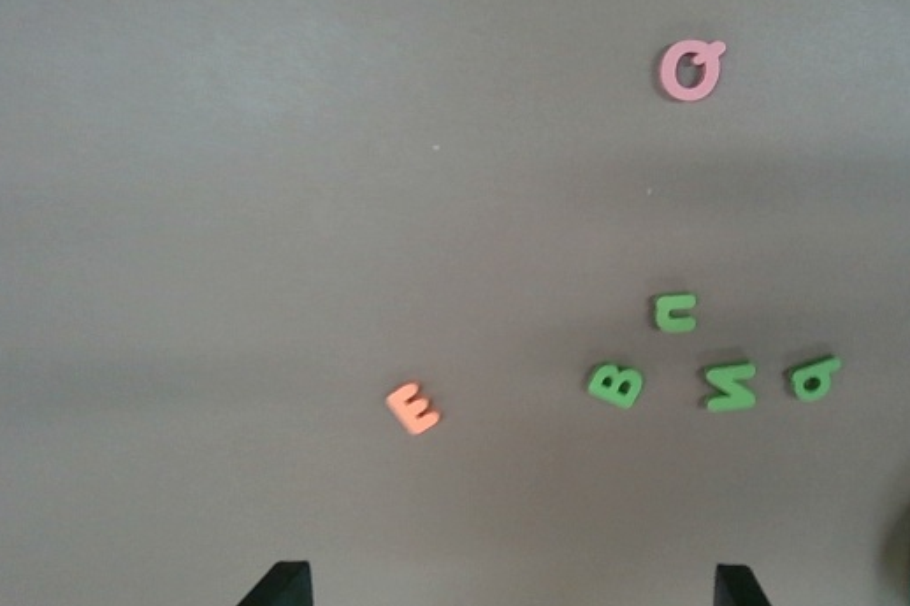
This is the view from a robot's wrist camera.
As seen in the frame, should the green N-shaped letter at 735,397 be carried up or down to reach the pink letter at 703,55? up
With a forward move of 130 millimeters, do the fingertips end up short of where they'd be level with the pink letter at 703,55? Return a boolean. True
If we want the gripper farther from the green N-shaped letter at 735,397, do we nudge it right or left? left
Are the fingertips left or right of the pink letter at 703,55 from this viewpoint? left
